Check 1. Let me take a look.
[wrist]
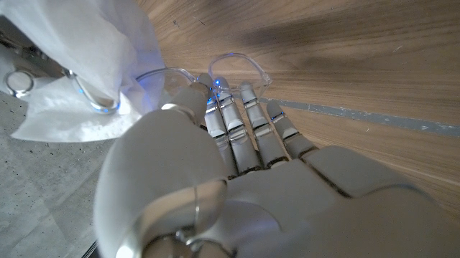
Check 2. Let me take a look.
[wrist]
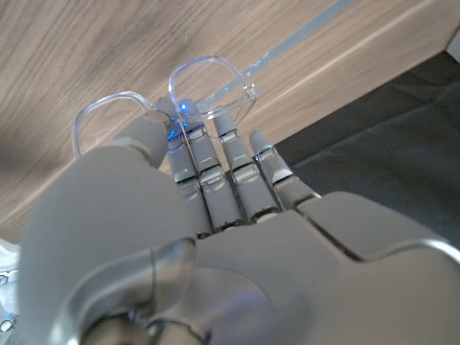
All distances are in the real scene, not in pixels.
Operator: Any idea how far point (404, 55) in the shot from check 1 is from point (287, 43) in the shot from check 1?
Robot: 0.142 metres.
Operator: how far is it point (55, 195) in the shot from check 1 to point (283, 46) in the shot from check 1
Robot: 1.071 metres.
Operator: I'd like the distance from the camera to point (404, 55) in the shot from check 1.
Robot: 0.182 metres.
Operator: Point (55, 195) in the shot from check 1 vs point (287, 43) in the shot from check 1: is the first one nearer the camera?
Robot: No.
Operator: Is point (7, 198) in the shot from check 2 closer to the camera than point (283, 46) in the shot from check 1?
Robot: No.
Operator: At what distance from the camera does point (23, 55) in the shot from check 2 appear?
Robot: 0.192 metres.
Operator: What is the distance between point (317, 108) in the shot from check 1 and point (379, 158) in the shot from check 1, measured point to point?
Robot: 0.135 metres.
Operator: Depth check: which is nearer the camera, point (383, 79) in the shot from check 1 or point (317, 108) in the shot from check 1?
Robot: Point (383, 79) in the shot from check 1.
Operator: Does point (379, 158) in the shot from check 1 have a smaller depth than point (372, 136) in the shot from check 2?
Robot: Yes.
